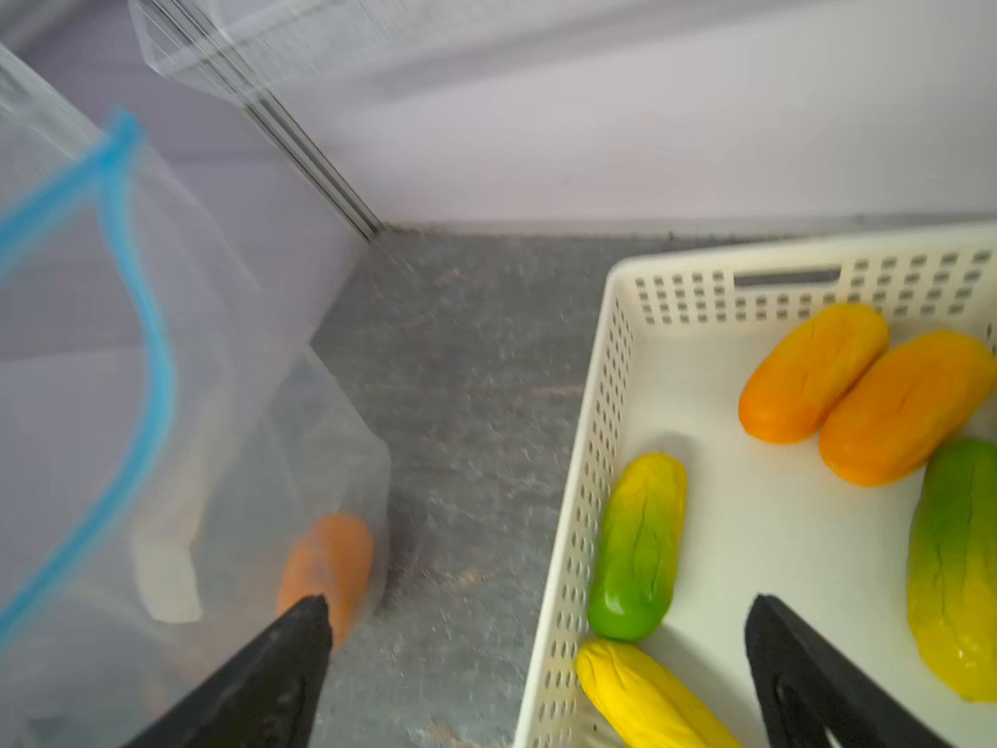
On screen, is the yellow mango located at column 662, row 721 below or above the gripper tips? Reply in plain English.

In the photo, the yellow mango located at column 662, row 721 is below the gripper tips.

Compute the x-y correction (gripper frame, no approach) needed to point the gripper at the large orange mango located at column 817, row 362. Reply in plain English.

Aligning the claw with the large orange mango located at column 817, row 362 in the tool frame takes 18.5 centimetres to the right and 3.1 centimetres down.

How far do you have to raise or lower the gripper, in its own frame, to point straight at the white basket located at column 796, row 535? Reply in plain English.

The gripper's vertical error to the white basket located at column 796, row 535, expressed in its own frame, is 12.6 centimetres down.

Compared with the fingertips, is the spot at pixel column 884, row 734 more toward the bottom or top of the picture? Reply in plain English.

The spot at pixel column 884, row 734 is nearer the bottom of the picture than the fingertips.

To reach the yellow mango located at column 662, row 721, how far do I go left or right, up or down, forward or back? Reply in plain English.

To land the fingertips on the yellow mango located at column 662, row 721, translate the gripper 6.9 centimetres to the right, 17.5 centimetres down and 7.3 centimetres forward.

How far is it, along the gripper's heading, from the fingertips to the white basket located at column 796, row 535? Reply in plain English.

In the pointing direction, the distance still to close between the jaws and the white basket located at column 796, row 535 is 15.1 centimetres.

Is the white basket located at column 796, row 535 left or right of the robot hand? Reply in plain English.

From the hand's current position, the white basket located at column 796, row 535 is to the right.

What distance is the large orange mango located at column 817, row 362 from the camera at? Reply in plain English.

In this image, the depth of the large orange mango located at column 817, row 362 is roughly 28.6 centimetres.

